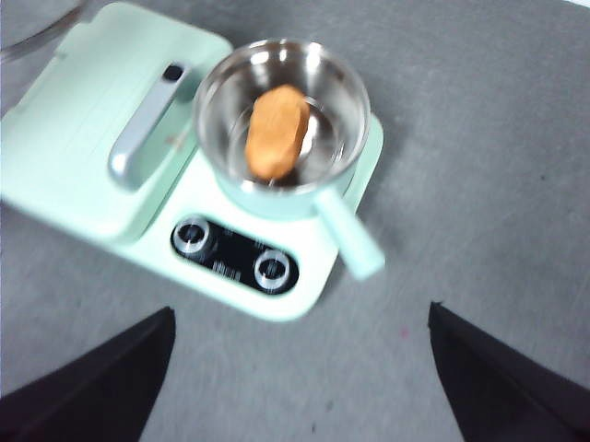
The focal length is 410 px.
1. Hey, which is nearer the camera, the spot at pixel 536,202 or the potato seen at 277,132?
potato seen at 277,132
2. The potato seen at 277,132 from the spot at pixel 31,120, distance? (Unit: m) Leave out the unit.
0.256
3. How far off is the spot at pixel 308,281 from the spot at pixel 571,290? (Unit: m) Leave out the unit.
0.298
